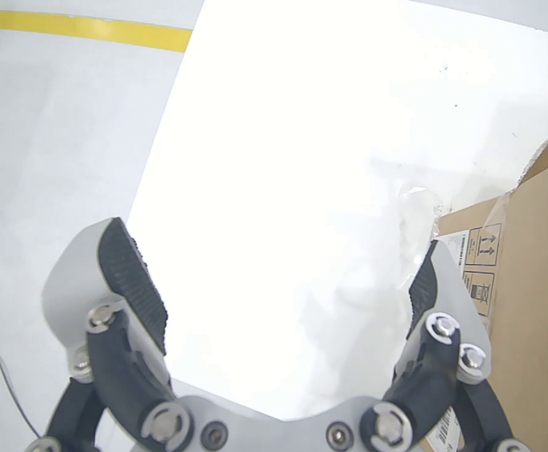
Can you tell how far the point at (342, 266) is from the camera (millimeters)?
376 millimeters
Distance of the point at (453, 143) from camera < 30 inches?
yep
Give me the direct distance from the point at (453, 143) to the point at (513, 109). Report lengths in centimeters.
9.1 centimeters
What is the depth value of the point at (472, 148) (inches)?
14.5 inches
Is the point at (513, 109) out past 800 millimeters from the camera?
nope
